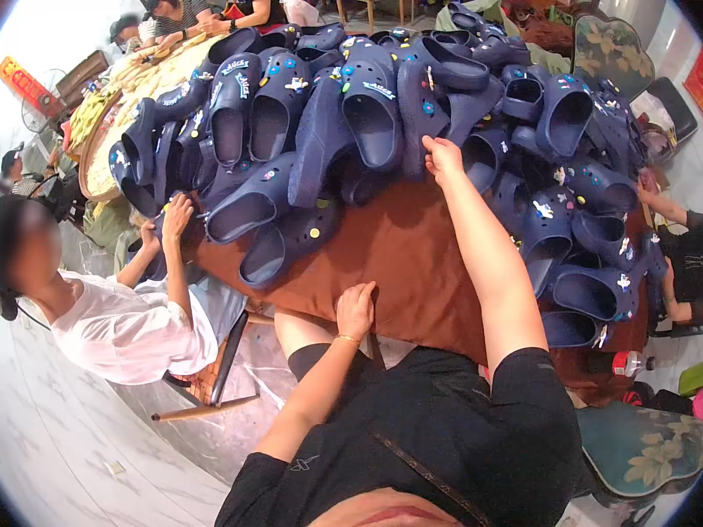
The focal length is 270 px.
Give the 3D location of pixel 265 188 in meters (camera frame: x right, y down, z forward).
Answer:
(-0.174, -0.153, 0.513)

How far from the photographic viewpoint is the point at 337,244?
0.613 m

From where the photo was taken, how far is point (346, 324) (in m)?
0.563

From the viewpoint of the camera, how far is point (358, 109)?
0.514 meters

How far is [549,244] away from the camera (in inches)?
19.50

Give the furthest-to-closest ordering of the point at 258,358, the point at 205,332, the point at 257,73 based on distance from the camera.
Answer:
the point at 258,358 → the point at 205,332 → the point at 257,73

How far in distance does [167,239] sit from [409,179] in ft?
2.070

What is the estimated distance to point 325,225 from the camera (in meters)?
0.603

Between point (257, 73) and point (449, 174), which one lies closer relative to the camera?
point (449, 174)

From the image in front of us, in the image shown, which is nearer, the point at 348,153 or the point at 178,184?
the point at 348,153

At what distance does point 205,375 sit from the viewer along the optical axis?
0.783 meters

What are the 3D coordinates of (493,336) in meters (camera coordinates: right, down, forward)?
(0.189, 0.097, 0.314)

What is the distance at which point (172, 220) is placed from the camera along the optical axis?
587mm

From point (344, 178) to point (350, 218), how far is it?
0.097m

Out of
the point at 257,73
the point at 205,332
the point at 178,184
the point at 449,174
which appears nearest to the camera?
the point at 449,174

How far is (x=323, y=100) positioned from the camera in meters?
0.458

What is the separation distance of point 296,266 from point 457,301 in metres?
0.375

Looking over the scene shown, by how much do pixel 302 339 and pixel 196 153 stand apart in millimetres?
619

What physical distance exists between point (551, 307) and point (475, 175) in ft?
1.192

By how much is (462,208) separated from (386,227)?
0.233m

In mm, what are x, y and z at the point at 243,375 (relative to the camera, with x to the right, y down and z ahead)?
(-542, 570, 1198)

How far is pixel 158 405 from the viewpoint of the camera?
1184 mm

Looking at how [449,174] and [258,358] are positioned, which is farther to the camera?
[258,358]
